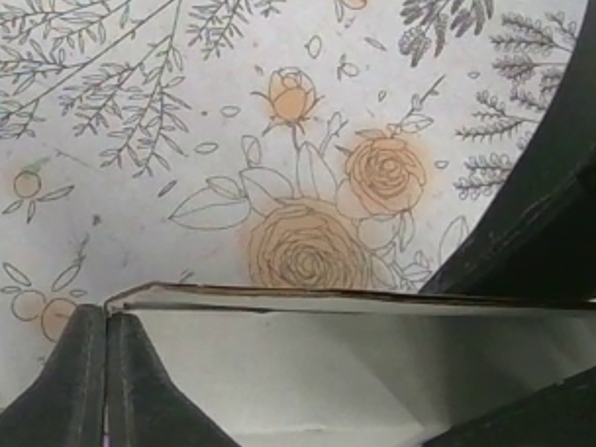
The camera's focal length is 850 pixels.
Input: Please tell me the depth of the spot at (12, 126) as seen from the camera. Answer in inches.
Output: 9.7
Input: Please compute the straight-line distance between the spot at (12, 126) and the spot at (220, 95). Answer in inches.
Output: 2.7
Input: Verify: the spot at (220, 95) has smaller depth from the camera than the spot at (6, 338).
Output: no
